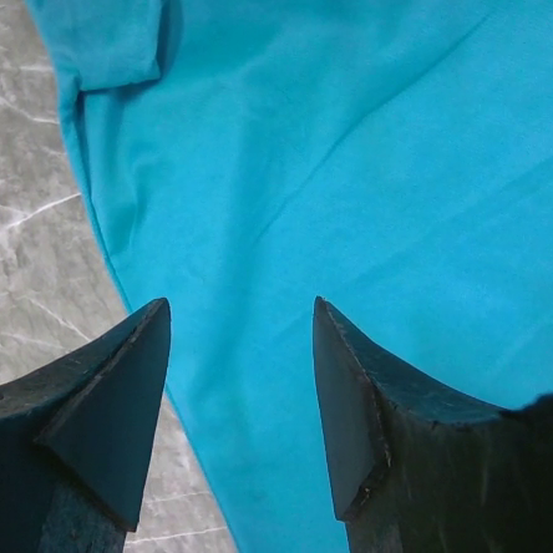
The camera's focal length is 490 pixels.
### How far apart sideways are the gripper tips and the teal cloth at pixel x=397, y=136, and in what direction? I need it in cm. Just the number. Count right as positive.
+7.4

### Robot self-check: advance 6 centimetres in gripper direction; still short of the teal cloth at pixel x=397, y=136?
yes

